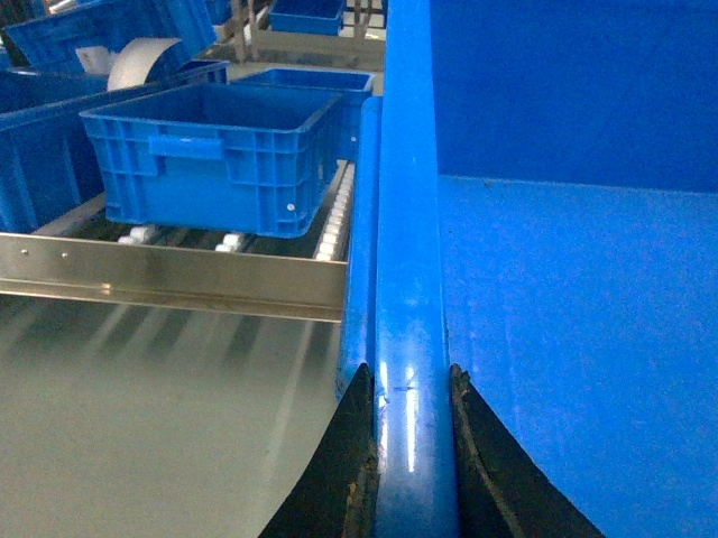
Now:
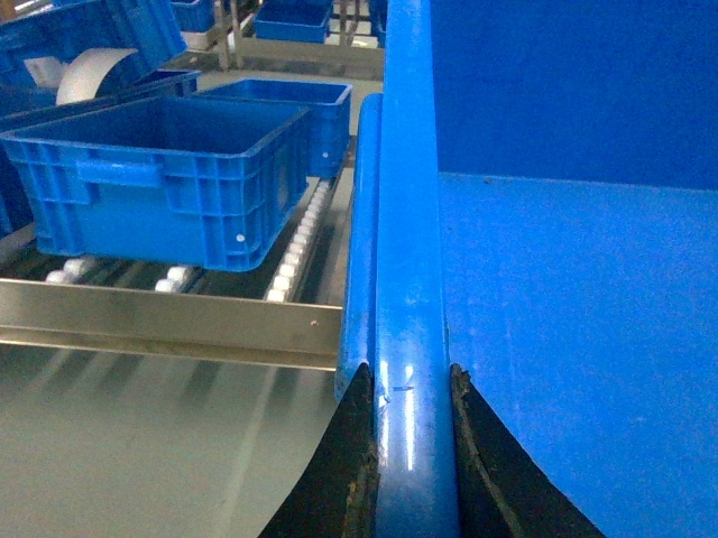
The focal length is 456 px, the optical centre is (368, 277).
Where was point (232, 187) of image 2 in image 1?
[286, 160]
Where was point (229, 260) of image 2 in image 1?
[280, 227]
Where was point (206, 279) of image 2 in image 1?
[257, 246]
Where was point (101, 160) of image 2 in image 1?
[171, 135]
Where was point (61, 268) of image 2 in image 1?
[127, 234]
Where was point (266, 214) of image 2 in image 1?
[310, 187]
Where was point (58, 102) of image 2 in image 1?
[110, 88]
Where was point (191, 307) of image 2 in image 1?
[249, 266]
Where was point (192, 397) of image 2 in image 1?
[232, 361]
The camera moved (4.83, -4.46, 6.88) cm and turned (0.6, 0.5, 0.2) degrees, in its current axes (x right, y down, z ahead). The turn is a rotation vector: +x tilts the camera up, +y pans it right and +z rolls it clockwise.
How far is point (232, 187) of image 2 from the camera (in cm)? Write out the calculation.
In image 1: (286, 160)
Lens distortion: small
Corrected for the turn = (286, 160) rotated by (-0.6, -0.5, -0.2) degrees = (282, 165)
Shift in x = 282 − 232 = 50 px
Pixels from centre = 282 − 368 = -86 px
Depth = (focal length × move right − pixels from centre × move ahead) ÷ shift = (456 × 4.83 − (-86) × 6.88) ÷ 50 = (2202.48 − (-591.68)) ÷ 50 = 2794.16 ÷ 50 = 55.9 cm
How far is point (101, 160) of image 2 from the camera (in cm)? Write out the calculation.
In image 1: (171, 135)
Lens distortion: small
Corrected for the turn = (171, 135) rotated by (-0.6, -0.5, -0.2) degrees = (166, 140)
Shift in x = 166 − 101 = 65 px
Pixels from centre = 166 − 368 = -202 px
Depth = (focal length × move right − pixels from centre × move ahead) ÷ shift = (456 × 4.83 − (-202) × 6.88) ÷ 65 = (2202.48 − (-1389.76)) ÷ 65 = 3592.24 ÷ 65 = 55.3 cm
